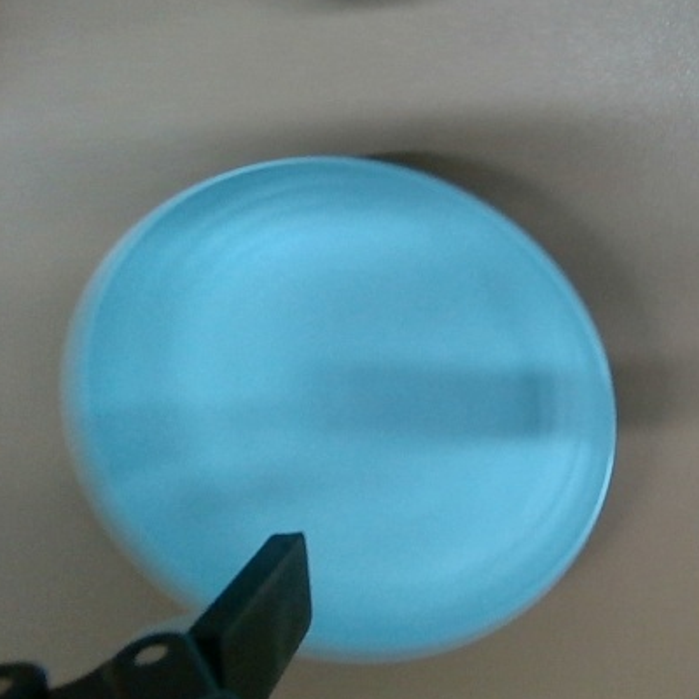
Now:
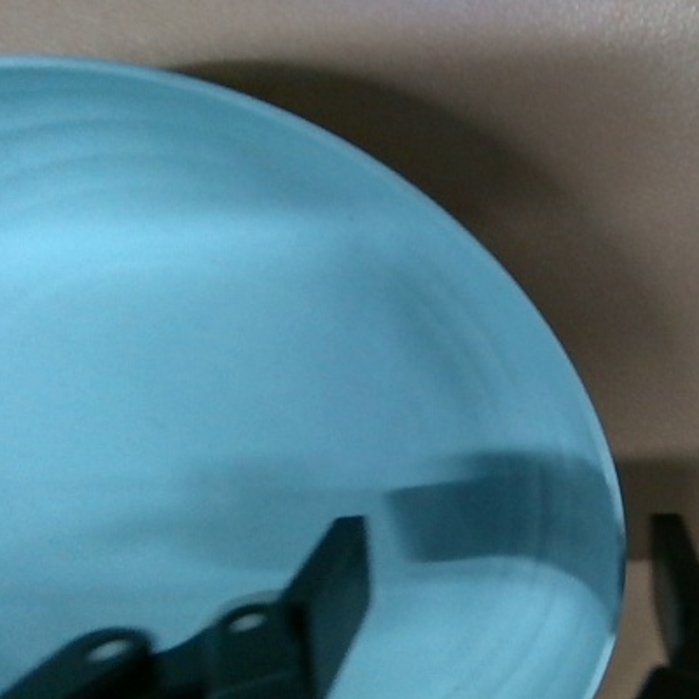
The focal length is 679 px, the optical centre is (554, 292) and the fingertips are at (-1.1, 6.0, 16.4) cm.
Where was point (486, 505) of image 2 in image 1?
[536, 392]
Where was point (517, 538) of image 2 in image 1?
[552, 415]
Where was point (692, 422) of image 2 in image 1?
[657, 341]
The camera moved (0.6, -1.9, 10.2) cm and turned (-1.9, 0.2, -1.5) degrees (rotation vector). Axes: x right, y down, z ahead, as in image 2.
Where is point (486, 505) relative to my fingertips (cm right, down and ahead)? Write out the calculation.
In image 1: (536, 392)
Lens distortion: small
Without the rotation = (536, 392) rotated by (1.9, -0.2, 1.5) degrees = (531, 369)
Shift in y = 369 - 505 = -136 px
Pixels from centre = 369 - 292 = 77 px
Depth = (focal length * move down - pixels from centre * move ahead) / shift = (679 * (-1.9) - 77 * 10.2) / (-136) = (-1290.1 - 785.4) / (-136) = -2075.5 / (-136) = 15.3 cm
Right of the camera = (x - centre x) * depth / focal length = (486 - 554) * 15.3 / 679 = -1.5 cm
Down from the camera = (y - centre y) * depth / focal length = (505 - 292) * 15.3 / 679 = 4.8 cm
From the fingertips = (right, down, depth) - fingertips = (-1.5, 4.8, 15.3) - (-1.1, 6.0, 16.4) = (-0.4, -1.2, -1.1) cm
Between the fingers? maybe
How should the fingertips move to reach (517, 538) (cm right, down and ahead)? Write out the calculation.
In image 1: (552, 415)
Lens distortion: small
Without the rotation = (552, 415) rotated by (1.9, -0.2, 1.5) degrees = (547, 392)
Shift in y = 392 - 538 = -146 px
Pixels from centre = 392 - 292 = 100 px
Depth = (focal length * move down - pixels from centre * move ahead) / shift = (679 * (-1.9) - 100 * 10.2) / (-146) = (-1290.1 - 1020) / (-146) = -2310.1 / (-146) = 15.8 cm
Right of the camera = (x - centre x) * depth / focal length = (517 - 554) * 15.8 / 679 = -0.9 cm
Down from the camera = (y - centre y) * depth / focal length = (538 - 292) * 15.8 / 679 = 5.7 cm
From the fingertips = (right, down, depth) - fingertips = (-0.9, 5.7, 15.8) - (-1.1, 6.0, 16.4) = (0.2, -0.3, -0.6) cm
Between the fingers? yes
